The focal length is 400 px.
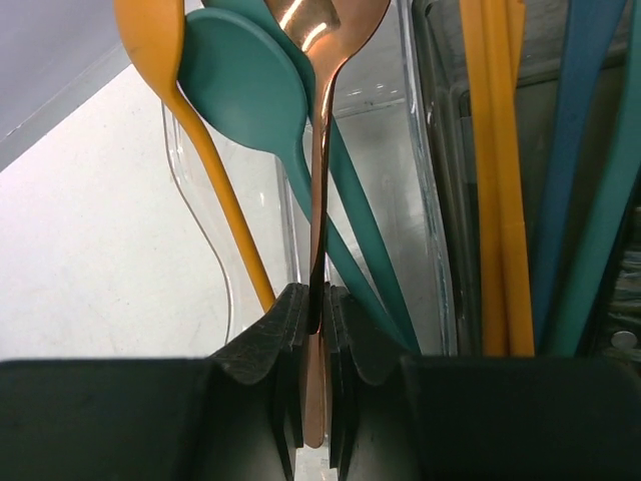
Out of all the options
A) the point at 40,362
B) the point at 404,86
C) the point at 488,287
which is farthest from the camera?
the point at 404,86

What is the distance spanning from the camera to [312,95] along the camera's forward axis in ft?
0.361

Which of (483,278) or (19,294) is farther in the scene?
(19,294)

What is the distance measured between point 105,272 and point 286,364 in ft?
0.623

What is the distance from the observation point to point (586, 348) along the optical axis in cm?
11.2

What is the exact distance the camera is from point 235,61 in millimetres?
105

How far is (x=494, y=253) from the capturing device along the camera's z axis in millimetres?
107

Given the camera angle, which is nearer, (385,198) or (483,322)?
(483,322)

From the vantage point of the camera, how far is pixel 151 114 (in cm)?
20.9

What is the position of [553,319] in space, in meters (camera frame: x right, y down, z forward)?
(0.069, 0.023, 0.114)

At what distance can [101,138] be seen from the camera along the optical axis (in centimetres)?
22.3

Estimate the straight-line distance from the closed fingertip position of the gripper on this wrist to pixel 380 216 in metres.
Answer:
0.042

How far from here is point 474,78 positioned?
92mm

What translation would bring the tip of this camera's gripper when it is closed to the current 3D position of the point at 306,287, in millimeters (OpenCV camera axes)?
(-1, -2, -13)

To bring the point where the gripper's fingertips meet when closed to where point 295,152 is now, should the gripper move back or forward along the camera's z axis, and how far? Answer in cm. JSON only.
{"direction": "back", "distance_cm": 3.3}

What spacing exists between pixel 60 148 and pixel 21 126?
0.135 feet

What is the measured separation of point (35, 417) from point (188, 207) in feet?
0.588

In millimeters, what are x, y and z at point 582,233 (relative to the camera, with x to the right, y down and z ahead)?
(69, -1, 103)

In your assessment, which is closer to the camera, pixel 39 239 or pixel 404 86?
pixel 404 86

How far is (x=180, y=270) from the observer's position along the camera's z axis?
0.204 metres

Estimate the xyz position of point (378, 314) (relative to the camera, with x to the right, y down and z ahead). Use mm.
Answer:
(18, 23, 120)

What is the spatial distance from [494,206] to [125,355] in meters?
0.208

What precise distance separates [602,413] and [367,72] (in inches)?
6.08

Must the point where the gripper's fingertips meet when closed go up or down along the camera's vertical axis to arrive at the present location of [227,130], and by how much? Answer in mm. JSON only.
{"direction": "up", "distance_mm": 51}

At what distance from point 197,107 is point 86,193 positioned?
0.151m

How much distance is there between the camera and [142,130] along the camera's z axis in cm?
21.1

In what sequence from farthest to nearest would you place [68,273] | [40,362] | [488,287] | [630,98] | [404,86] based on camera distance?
[68,273]
[404,86]
[488,287]
[630,98]
[40,362]
